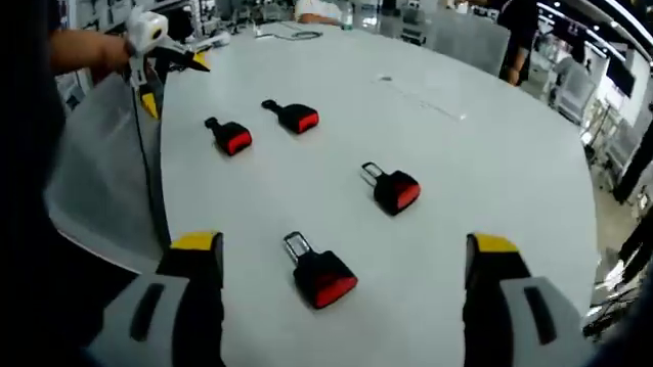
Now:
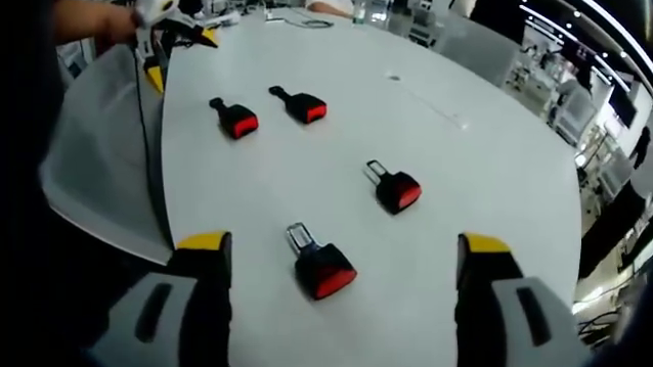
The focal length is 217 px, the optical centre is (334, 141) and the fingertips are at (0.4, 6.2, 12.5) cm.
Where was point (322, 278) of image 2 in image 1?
[321, 286]
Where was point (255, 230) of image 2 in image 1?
[253, 241]
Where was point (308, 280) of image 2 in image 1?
[307, 288]
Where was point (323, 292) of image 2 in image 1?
[324, 301]
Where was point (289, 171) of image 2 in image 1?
[284, 181]
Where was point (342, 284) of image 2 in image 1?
[343, 292]
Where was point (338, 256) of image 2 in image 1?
[337, 263]
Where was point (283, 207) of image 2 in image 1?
[279, 216]
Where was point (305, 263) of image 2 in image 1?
[303, 271]
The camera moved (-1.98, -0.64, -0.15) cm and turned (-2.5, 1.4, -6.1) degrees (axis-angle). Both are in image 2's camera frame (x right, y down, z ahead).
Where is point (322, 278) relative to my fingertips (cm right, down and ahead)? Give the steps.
Same point in image 1: (321, 286)
Lens distortion: too large to triangulate
Depth by eye ≈ 17.3 cm
Right of the camera ≈ -1.2 cm
Down from the camera ≈ 12.7 cm
From the fingertips = (right, down, depth) − fingertips = (-1.2, 12.7, 17.3) − (0.4, 6.2, 12.5) = (-1.6, 6.5, 4.8) cm
Between the fingers? no
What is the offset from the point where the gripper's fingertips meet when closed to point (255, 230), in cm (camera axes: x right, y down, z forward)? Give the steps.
Same point in image 1: (253, 241)
Lens distortion: too large to triangulate
Depth by eye ≈ 22.6 cm
Right of the camera ≈ -9.2 cm
Down from the camera ≈ 10.4 cm
From the fingertips = (right, down, depth) − fingertips = (-9.2, 10.4, 22.6) − (0.4, 6.2, 12.5) = (-9.6, 4.2, 10.1) cm
Between the fingers? no
